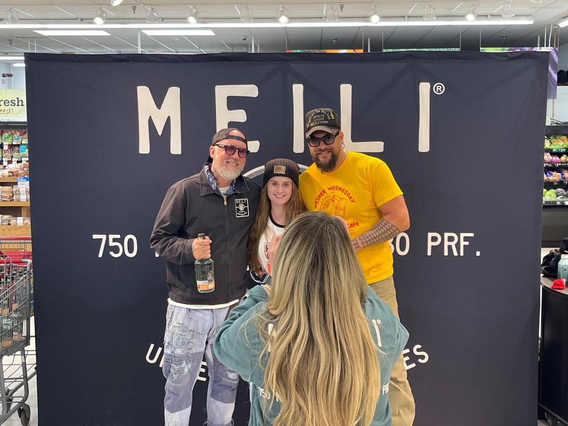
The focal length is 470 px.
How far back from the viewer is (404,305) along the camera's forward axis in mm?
3109

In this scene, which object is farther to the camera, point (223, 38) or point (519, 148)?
point (223, 38)

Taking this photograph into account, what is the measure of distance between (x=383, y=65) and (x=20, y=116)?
8500 millimetres

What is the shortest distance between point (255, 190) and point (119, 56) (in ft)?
4.18

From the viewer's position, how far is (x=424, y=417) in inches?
124

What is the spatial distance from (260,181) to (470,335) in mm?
1714

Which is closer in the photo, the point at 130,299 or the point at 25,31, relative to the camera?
the point at 130,299

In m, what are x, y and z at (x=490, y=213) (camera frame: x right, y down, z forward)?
(1.34, 0.00, 3.06)

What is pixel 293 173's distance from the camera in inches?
102

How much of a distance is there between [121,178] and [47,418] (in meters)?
1.66

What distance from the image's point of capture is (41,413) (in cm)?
312

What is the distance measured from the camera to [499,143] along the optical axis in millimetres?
3031

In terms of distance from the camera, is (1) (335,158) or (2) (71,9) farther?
(2) (71,9)

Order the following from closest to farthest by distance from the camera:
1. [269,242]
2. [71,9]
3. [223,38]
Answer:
[269,242] < [71,9] < [223,38]

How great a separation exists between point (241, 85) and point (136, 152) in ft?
2.67

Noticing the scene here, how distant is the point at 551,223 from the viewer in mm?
9812

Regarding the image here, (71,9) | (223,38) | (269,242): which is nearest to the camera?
(269,242)

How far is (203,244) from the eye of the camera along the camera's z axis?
2.38 meters

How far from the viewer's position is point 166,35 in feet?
35.7

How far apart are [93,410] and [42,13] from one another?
346 inches

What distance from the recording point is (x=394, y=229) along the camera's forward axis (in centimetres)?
251

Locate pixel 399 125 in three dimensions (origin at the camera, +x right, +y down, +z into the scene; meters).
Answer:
(0.74, -0.56, 3.04)

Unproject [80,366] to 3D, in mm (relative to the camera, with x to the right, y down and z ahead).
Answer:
(-1344, 1016, 3125)
